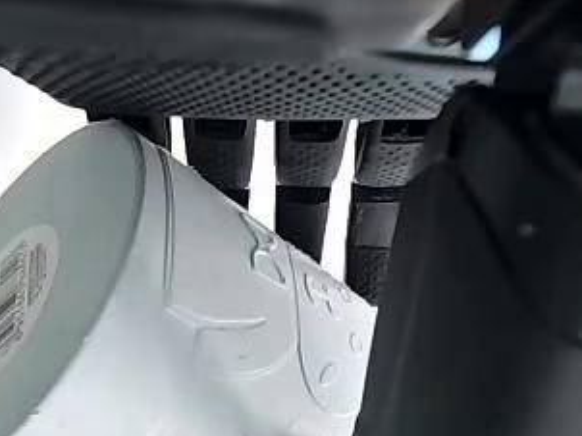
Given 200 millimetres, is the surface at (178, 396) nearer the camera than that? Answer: Yes.
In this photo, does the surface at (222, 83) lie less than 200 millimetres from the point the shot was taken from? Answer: Yes.
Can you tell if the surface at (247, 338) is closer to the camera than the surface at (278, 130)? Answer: Yes.
